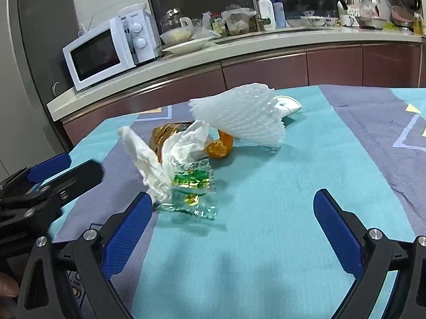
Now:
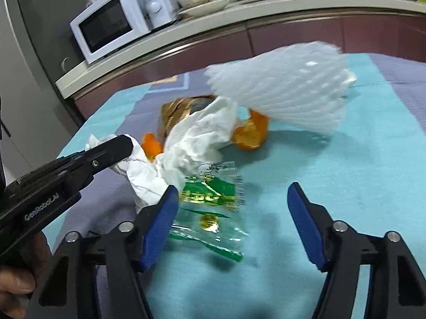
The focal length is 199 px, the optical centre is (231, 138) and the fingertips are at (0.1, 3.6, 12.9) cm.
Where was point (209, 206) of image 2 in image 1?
[191, 188]
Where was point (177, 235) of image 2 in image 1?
[169, 209]
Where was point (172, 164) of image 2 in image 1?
[165, 167]
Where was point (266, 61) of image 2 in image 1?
[225, 97]
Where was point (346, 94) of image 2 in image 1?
[294, 118]
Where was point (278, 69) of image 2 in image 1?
[233, 102]
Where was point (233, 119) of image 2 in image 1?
[207, 135]
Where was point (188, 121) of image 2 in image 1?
[175, 137]
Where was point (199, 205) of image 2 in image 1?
[185, 188]
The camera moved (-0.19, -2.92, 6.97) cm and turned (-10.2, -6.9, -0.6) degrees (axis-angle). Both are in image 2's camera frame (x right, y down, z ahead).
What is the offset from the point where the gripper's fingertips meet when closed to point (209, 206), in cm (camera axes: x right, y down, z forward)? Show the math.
Same point in image 1: (191, 188)
Lens distortion: small
Without the rotation = (191, 188) rotated by (10.2, 6.9, 0.6) degrees = (216, 151)
Shift in y = 151 − 206 = -55 px
Pixels from centre = 151 − 138 = 13 px
Depth = (focal length × move down − pixels from centre × move ahead) / shift = (199 × (-2.92) − 13 × 6.97) / (-55) = (-581.08 − 90.61) / (-55) = -671.69 / (-55) = 12.2 cm
Right of the camera ≈ -1.4 cm
Down from the camera ≈ 4.4 cm
From the fingertips = (right, down, depth) − fingertips = (-1.4, 4.4, 12.2) − (0.1, 3.6, 12.9) = (-1.5, 0.8, -0.7) cm
Would the fingertips close on that exact spot? yes
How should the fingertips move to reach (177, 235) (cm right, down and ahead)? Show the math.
Same point in image 1: (169, 209)
Lens distortion: large, but it has little effect on this depth
Without the rotation = (169, 209) rotated by (10.2, 6.9, 0.6) degrees = (196, 169)
Shift in y = 169 − 235 = -66 px
Pixels from centre = 169 − 138 = 31 px
Depth = (focal length × move down − pixels from centre × move ahead) / shift = (199 × (-2.92) − 31 × 6.97) / (-66) = (-581.08 − 216.07) / (-66) = -797.15 / (-66) = 12.1 cm
Right of the camera ≈ -3.7 cm
Down from the camera ≈ 6.7 cm
From the fingertips = (right, down, depth) − fingertips = (-3.7, 6.7, 12.1) − (0.1, 3.6, 12.9) = (-3.8, 3.1, -0.8) cm
Would the fingertips close on that exact spot? no
